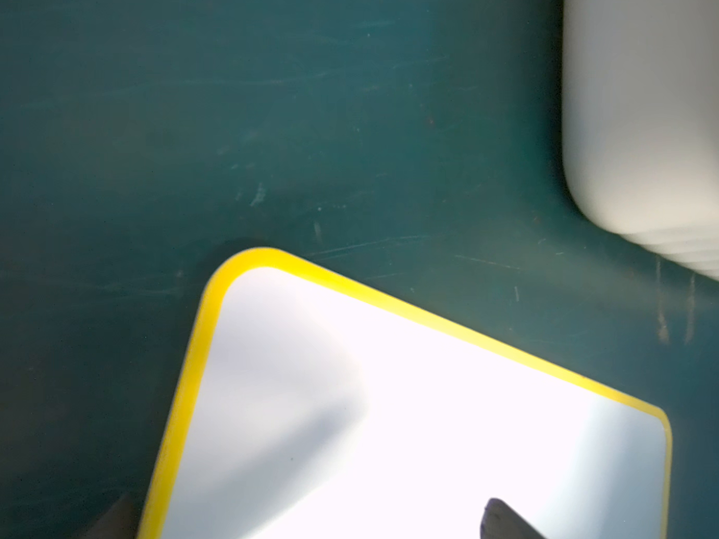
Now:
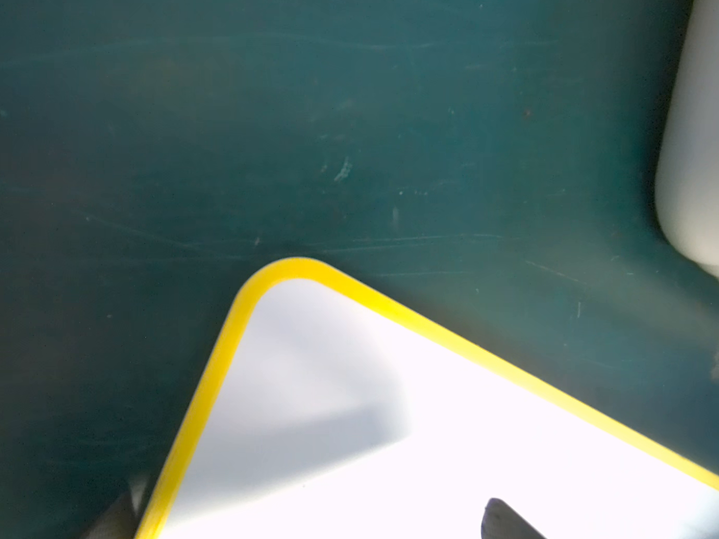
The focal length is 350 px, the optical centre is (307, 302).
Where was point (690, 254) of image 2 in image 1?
[609, 228]
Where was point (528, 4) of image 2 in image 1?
[411, 28]
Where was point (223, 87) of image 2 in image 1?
[126, 134]
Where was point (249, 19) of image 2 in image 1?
[144, 70]
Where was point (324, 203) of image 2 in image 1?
[243, 228]
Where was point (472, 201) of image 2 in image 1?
[391, 207]
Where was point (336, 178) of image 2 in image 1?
[253, 203]
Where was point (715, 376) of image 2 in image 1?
[664, 338]
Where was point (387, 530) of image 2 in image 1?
out of view
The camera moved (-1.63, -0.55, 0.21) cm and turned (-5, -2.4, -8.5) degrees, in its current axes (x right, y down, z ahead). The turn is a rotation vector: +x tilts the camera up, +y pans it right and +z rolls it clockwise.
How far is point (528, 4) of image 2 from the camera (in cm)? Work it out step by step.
In image 1: (411, 28)
Lens distortion: small, but non-square pixels can throw off triangulation
Depth by eye ≈ 12.3 cm
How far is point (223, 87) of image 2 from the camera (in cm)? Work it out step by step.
In image 1: (126, 134)
Lens distortion: small, but non-square pixels can throw off triangulation
Depth by eye ≈ 9.2 cm
